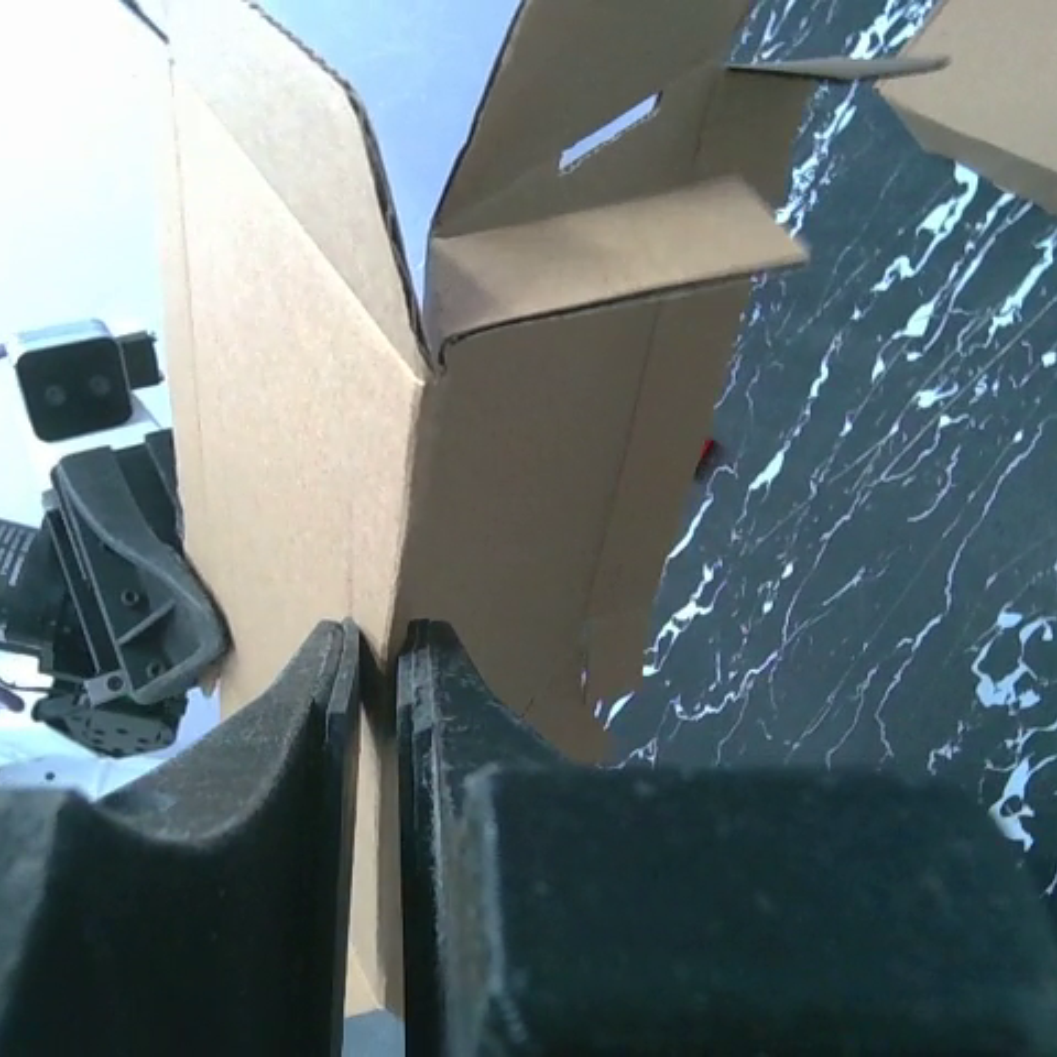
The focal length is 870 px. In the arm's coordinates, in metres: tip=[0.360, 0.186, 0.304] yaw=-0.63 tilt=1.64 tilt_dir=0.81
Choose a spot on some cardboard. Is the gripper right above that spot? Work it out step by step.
Cardboard: pixel (1031, 104)
Where the gripper would land: right of the image
Gap right in the image ≈ 0.140 m (as if seen from straight overhead; perspective puts the point's pixel left of the landing spot)
Gap up in the image ≈ 0.288 m
Image right, in the arm's axes = (cos(yaw), sin(yaw)) = (cos(-0.63), sin(-0.63)) = (0.808, -0.589)
Image up, in the arm's axes = (-sin(yaw), cos(yaw)) = (0.589, 0.808)
Move = gap right × image right + gap up × image up = 0.140 × (0.808, -0.589) + 0.288 × (0.589, 0.808) = (0.283, 0.150) m
New position = tip + move = (0.360, 0.186) + (0.283, 0.150) = (0.643, 0.336) m
Length of the move = √(0.283² + 0.150²) = 0.320 m
Lined up (within 0.02 m)? 0.320 ≥ 0.02, so no
